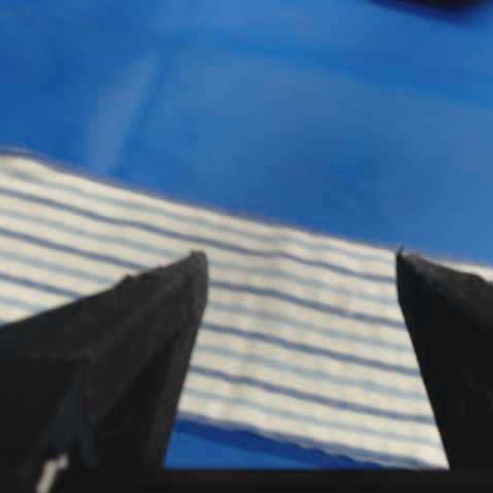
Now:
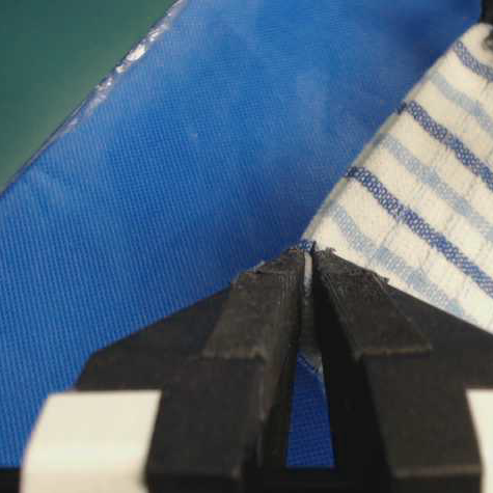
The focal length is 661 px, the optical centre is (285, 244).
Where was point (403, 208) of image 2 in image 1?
out of view
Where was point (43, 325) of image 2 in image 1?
out of view
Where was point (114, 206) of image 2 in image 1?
out of view
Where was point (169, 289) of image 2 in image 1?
out of view
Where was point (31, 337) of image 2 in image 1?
out of view
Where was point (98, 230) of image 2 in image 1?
out of view
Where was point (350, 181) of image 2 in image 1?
out of view
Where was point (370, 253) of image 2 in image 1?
out of view
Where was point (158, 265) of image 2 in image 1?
out of view
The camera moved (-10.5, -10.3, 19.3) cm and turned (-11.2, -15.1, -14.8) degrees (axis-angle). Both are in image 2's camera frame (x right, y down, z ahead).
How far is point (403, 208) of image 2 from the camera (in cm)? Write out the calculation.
Match in image 1: out of view, so can't triangulate
Estimated depth ≈ 20.2 cm
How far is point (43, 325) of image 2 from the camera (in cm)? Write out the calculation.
Match in image 1: out of view, so can't triangulate
Estimated depth ≈ 19.7 cm
